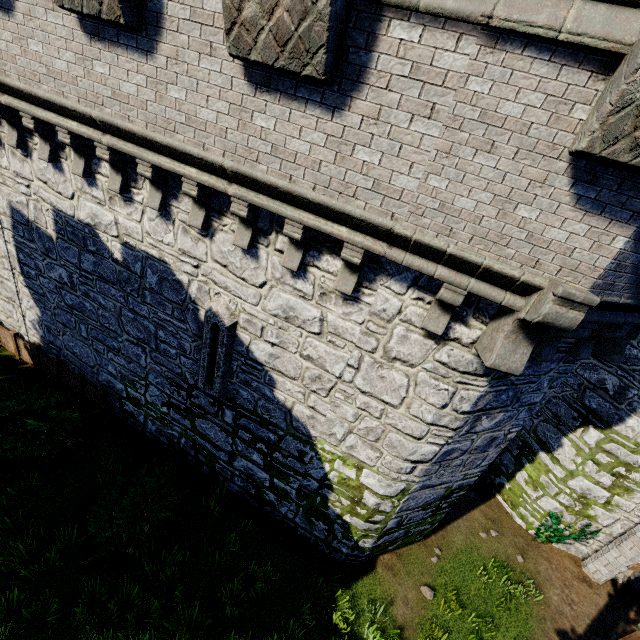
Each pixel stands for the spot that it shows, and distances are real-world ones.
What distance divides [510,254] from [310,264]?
9.57 feet

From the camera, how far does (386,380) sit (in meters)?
5.71

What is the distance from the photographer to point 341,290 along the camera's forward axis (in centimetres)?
515

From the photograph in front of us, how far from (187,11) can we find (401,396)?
253 inches

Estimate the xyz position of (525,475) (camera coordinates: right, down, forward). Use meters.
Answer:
(6.79, 5.14, 10.58)

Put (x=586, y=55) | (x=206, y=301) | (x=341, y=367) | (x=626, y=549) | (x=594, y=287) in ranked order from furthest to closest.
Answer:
1. (x=626, y=549)
2. (x=206, y=301)
3. (x=341, y=367)
4. (x=594, y=287)
5. (x=586, y=55)

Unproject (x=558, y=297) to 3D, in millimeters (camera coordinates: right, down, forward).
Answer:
(2651, -250, 3557)

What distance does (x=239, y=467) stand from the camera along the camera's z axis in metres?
8.58

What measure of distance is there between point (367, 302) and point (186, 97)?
4.04 m

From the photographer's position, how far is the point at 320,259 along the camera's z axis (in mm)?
5309

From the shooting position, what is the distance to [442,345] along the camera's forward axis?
5.05m

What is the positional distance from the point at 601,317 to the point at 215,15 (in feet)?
21.3

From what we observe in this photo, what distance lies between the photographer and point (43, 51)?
17.4 feet

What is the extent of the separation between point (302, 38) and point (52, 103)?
5.08m

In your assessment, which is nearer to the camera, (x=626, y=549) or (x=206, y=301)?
(x=206, y=301)

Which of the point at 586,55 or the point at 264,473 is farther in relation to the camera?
the point at 264,473

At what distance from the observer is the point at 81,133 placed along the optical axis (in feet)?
18.8

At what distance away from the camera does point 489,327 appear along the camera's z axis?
15.1 feet

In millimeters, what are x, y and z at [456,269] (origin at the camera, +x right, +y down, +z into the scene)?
(1786, -661, 4188)

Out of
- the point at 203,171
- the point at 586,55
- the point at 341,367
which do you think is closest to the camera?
the point at 586,55

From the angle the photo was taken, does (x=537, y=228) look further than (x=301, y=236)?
No

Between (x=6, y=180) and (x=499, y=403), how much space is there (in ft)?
39.8

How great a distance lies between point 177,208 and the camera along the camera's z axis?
608 centimetres
